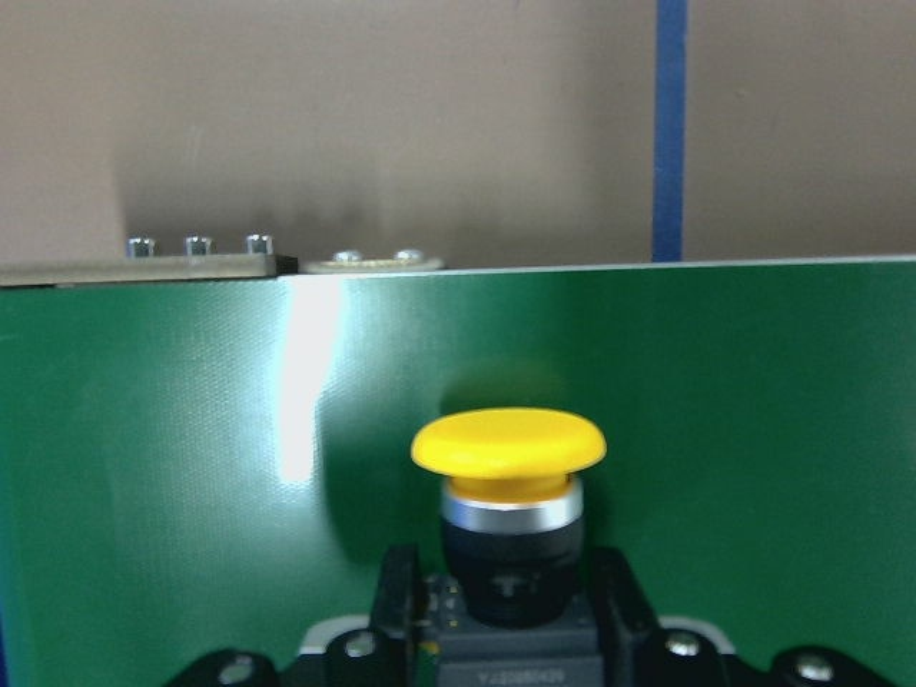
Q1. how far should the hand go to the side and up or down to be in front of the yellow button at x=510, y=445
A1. Left by 0.1 inches, then up by 1.6 inches

